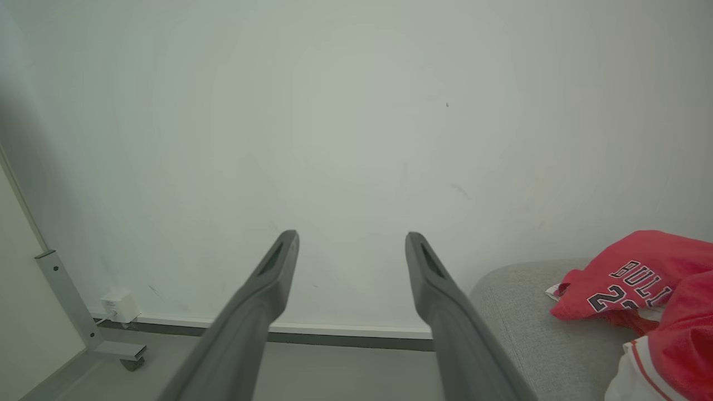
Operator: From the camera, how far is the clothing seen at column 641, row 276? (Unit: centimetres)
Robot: 23.8
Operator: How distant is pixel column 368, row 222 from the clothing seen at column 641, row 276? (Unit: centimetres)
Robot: 44.8
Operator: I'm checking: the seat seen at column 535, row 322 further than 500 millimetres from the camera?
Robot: no
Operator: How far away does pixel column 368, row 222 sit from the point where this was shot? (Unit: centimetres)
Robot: 61.4
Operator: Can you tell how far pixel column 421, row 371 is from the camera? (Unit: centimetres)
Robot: 66.4
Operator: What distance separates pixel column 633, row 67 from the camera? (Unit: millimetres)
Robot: 411
